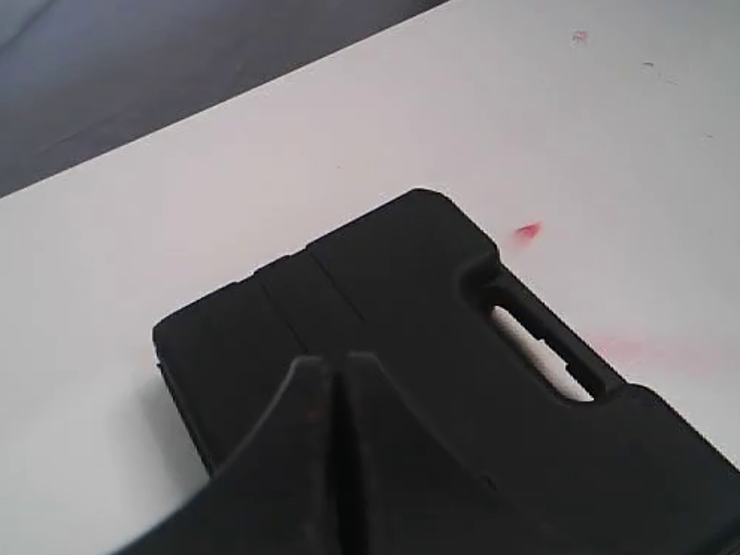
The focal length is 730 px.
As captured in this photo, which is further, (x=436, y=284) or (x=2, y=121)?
(x=2, y=121)

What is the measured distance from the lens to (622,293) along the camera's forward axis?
49.0 cm

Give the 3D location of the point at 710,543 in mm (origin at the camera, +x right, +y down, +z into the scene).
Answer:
(148, 116, 339)

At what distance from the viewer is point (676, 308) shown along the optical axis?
0.479 m

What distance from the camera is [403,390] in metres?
0.397

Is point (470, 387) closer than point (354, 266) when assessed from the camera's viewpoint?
Yes

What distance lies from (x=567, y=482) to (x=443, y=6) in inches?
20.29

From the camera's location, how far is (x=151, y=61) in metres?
0.891

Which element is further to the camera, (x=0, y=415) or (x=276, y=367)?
(x=0, y=415)

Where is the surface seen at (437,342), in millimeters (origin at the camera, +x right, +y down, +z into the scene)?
(38, 36, 415)

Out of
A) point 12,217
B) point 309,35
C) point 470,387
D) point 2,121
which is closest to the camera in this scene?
point 470,387

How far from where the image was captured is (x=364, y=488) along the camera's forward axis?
79 mm

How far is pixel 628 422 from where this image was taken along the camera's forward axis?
37.5 centimetres

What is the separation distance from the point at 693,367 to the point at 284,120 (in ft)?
1.240

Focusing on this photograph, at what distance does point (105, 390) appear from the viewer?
0.487 meters

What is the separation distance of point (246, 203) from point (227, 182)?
32 millimetres

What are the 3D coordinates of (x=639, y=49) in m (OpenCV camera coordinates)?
(0.232, -0.197, 0.645)

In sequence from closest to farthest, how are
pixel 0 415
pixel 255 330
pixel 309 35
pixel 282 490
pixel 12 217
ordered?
1. pixel 282 490
2. pixel 255 330
3. pixel 0 415
4. pixel 12 217
5. pixel 309 35

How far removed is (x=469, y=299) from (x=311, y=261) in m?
0.101

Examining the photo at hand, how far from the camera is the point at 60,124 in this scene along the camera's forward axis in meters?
0.883

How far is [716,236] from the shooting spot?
0.511m

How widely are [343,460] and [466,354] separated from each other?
0.311 m

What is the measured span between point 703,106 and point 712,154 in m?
0.055
